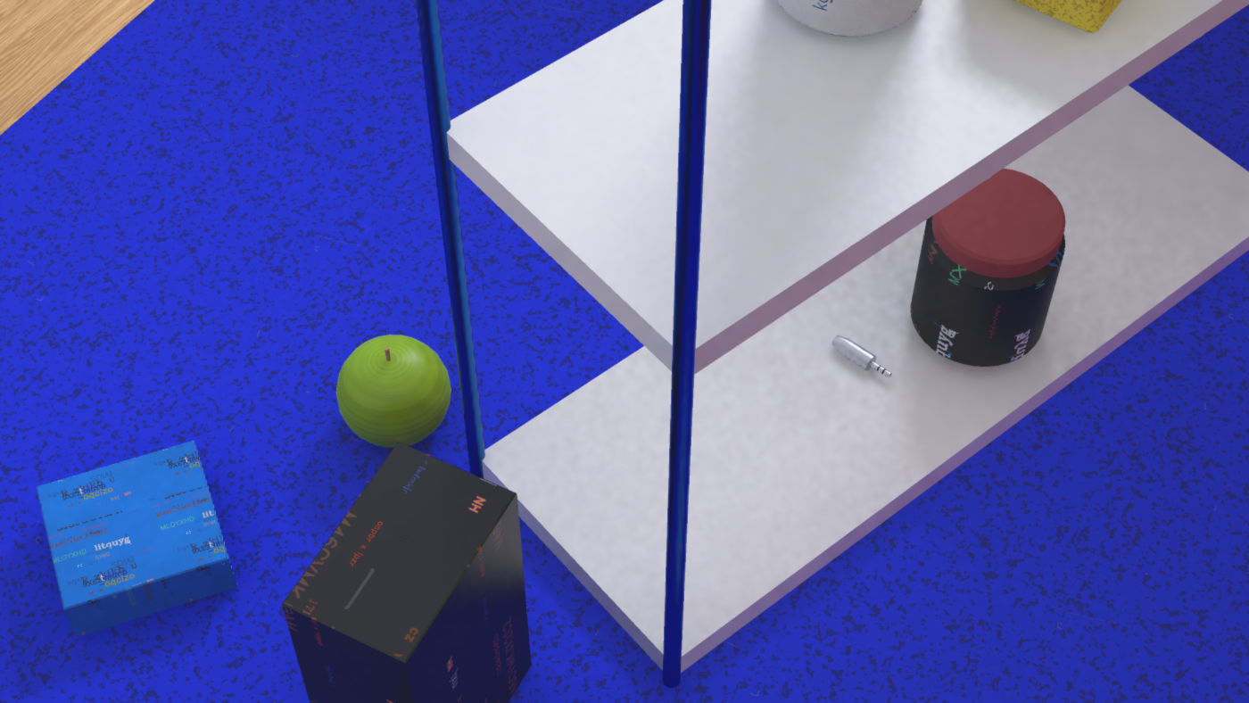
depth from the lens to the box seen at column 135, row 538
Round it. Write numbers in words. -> one hundred two centimetres
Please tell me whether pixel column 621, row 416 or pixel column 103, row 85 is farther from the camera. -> pixel column 103, row 85
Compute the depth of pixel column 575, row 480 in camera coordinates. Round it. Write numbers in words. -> one hundred five centimetres
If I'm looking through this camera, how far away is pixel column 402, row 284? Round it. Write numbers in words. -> one hundred sixteen centimetres
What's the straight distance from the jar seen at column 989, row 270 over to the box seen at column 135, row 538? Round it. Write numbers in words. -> forty-eight centimetres
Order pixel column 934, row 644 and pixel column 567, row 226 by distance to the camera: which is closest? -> pixel column 567, row 226
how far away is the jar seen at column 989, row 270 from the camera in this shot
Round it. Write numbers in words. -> one hundred three centimetres
